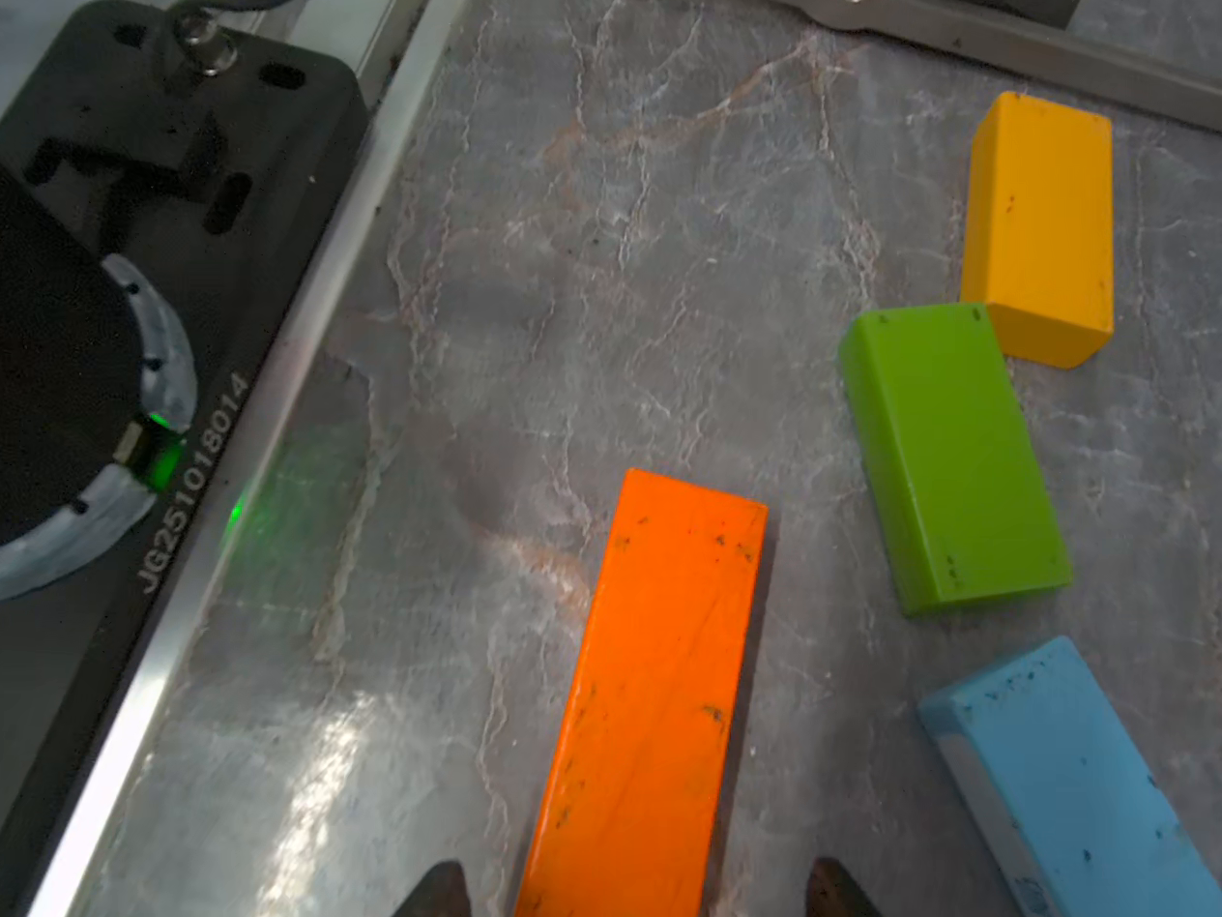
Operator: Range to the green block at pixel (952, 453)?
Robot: 13.2 cm.
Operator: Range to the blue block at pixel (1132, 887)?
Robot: 11.2 cm.
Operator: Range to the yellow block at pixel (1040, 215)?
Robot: 15.1 cm.
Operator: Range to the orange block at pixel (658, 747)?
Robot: 11.3 cm.
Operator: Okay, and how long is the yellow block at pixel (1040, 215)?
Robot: 6.3 cm.
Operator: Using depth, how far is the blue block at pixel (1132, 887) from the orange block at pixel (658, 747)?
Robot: 8.5 cm.
